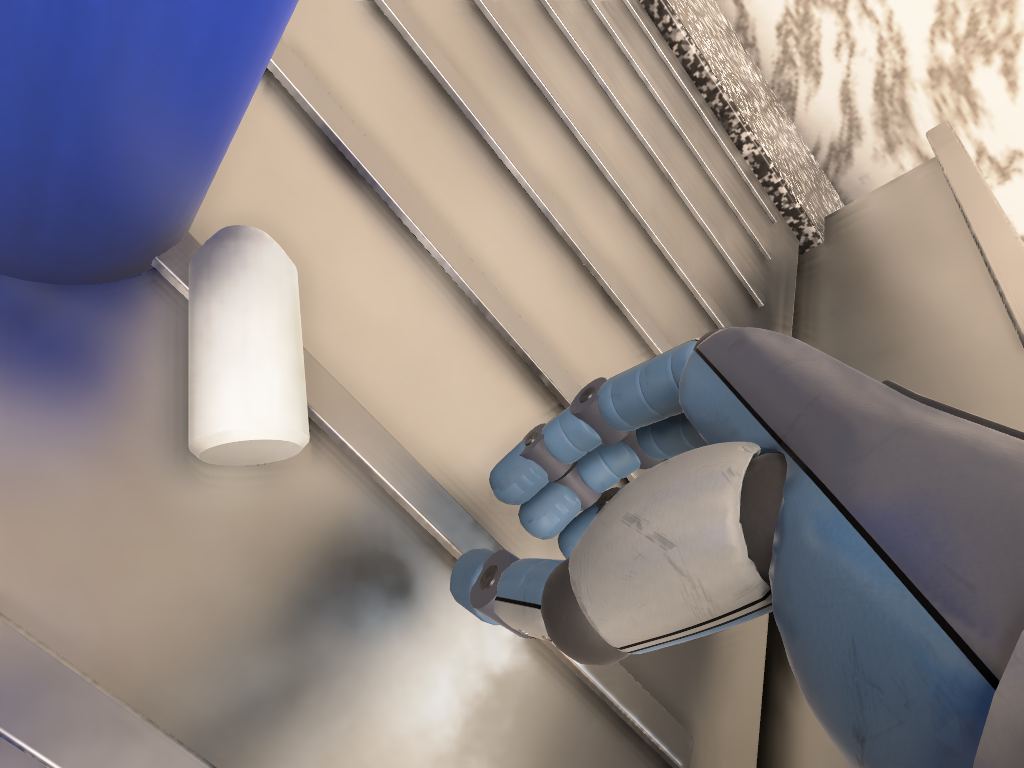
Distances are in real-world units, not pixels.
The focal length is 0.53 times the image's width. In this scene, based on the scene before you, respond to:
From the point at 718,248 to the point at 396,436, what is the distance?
12.22 inches

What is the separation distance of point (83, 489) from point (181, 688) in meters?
0.044

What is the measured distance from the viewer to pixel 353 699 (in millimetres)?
128

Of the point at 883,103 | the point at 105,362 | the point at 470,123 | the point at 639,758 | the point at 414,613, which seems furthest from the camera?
the point at 883,103

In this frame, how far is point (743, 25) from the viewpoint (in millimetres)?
656

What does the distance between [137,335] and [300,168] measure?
0.077 metres

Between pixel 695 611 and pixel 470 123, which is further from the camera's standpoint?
pixel 470 123

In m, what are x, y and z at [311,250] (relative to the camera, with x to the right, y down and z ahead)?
(-0.060, -0.040, 0.166)

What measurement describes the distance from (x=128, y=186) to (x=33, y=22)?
0.108 ft

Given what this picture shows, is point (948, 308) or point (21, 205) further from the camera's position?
point (948, 308)

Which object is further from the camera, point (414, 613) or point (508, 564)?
point (414, 613)

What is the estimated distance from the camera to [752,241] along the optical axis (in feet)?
1.511

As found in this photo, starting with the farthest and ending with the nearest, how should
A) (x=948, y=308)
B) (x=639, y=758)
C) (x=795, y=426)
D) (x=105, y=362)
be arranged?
(x=948, y=308)
(x=639, y=758)
(x=105, y=362)
(x=795, y=426)

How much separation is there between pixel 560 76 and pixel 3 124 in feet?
0.996

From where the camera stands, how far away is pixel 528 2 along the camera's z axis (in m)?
0.338

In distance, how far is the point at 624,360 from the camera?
0.854 ft

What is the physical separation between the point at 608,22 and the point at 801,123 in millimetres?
412

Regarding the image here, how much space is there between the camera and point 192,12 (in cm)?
7.5

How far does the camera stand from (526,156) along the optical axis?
0.884 feet

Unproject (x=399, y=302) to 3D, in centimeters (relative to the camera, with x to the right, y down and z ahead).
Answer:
(-3.7, -2.7, 18.2)

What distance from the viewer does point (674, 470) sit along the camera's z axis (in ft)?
0.272

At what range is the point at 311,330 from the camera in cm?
15.6

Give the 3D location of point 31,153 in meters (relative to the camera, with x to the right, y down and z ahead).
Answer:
(-0.076, -0.036, 0.088)
